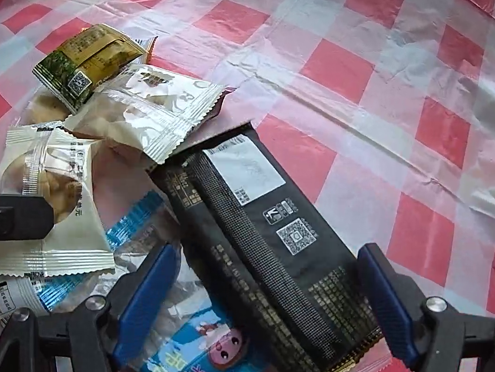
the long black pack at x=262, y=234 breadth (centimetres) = 6
